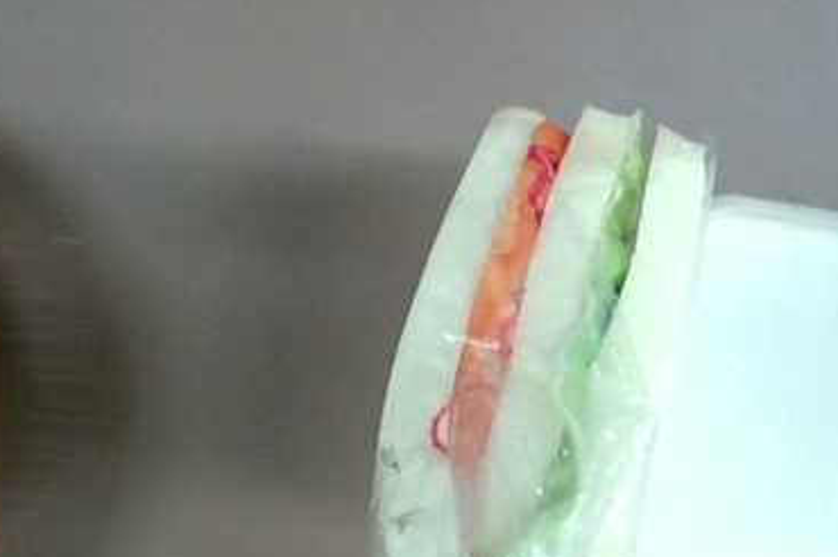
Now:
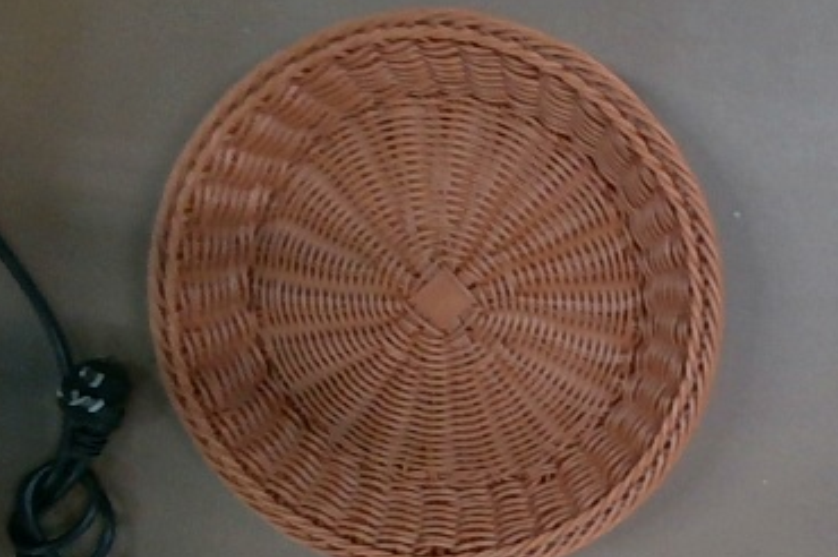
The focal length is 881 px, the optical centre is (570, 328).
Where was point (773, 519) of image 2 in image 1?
out of view
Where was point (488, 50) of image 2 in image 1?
out of view
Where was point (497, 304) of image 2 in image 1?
out of view
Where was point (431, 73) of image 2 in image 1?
out of view
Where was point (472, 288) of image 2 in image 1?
out of view
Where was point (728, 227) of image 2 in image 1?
[61, 259]
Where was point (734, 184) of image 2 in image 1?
[60, 204]
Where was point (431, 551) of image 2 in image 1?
out of view
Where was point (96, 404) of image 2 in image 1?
out of view
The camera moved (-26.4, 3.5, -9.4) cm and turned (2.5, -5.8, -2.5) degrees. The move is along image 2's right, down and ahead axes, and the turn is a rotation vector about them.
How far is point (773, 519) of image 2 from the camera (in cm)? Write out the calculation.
Match in image 1: out of view, so can't triangulate
Depth by eye: about 51.7 cm
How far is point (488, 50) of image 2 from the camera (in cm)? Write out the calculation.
Match in image 1: out of view, so can't triangulate
Depth by eye: about 42.4 cm
